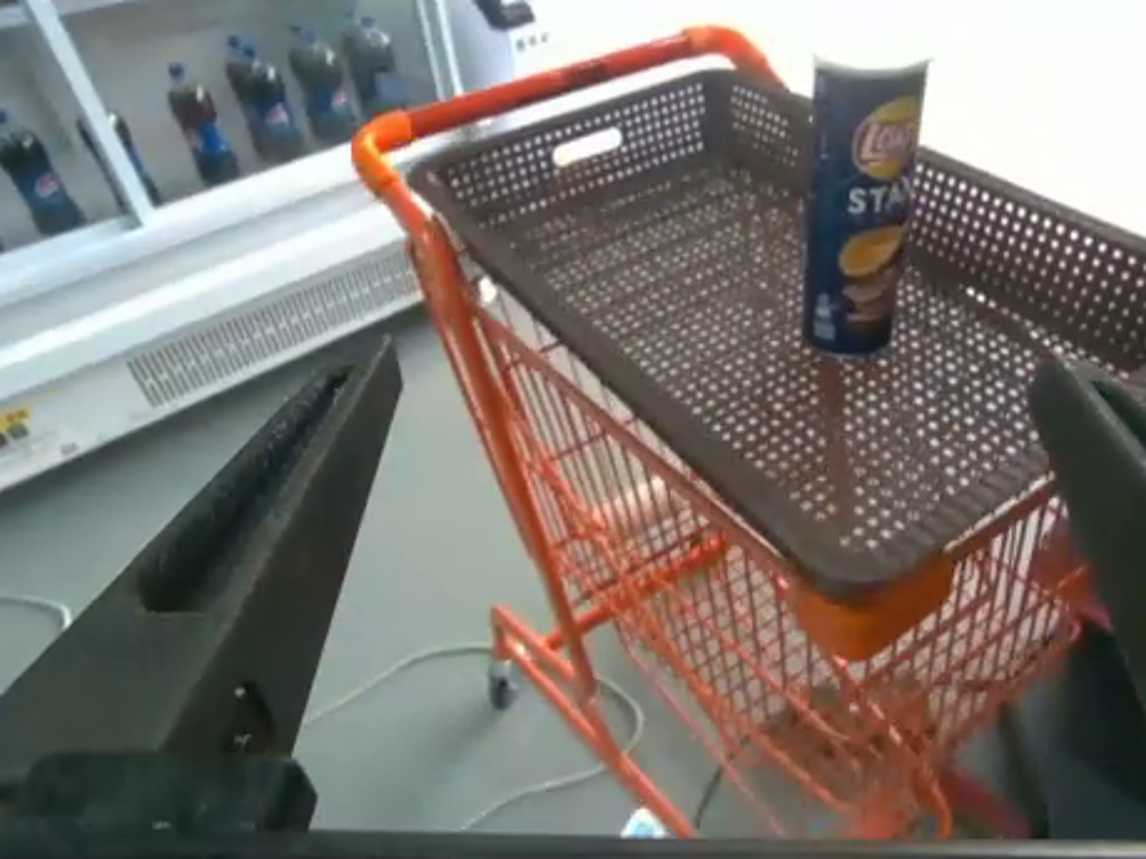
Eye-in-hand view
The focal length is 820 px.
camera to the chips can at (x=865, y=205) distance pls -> Approx. 39.2 cm
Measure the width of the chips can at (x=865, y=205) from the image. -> Approx. 5.0 cm
